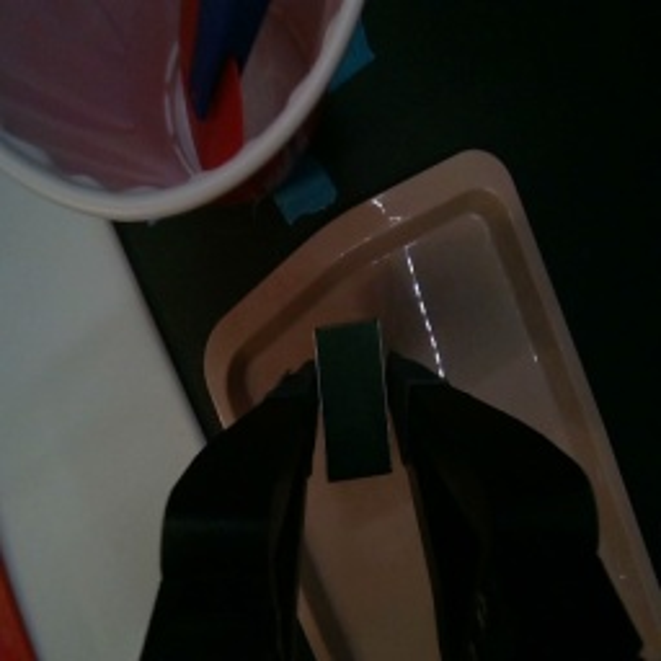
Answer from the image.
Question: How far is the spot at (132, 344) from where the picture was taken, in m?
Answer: 0.188 m.

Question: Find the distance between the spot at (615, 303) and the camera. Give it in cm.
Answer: 18.5 cm.

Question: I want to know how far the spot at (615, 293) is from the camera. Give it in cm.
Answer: 18.5 cm.

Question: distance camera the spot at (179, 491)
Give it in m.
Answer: 0.074 m.

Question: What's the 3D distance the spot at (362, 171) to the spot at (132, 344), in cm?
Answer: 12.3 cm.

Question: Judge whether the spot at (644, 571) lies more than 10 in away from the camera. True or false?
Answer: False.

